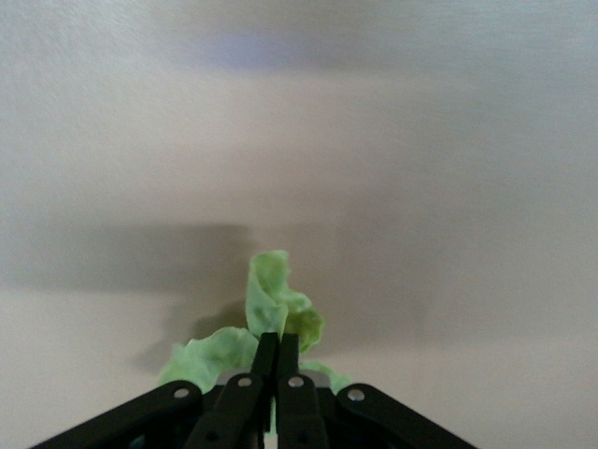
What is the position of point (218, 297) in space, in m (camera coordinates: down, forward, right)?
(0.038, 0.199, -0.046)

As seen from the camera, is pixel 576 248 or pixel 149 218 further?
pixel 576 248

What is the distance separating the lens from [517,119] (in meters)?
0.16

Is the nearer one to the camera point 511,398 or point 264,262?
point 264,262

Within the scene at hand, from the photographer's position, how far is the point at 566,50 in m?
0.15

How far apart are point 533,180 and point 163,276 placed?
0.641ft

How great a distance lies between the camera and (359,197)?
0.578 feet

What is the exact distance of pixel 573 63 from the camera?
0.15 meters

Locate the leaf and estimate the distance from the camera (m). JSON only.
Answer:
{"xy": [272, 296], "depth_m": 0.170}

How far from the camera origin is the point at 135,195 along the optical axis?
0.16m

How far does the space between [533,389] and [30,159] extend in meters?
0.36

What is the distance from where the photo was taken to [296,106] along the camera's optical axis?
0.495 feet

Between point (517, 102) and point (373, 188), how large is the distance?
0.239ft

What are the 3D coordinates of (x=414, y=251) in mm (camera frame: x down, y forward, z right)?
(12, 197, 61)

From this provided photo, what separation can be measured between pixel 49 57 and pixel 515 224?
0.23 m

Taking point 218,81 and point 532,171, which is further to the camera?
point 532,171

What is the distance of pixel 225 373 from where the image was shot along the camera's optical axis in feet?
0.43

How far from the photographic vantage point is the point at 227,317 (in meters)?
0.21
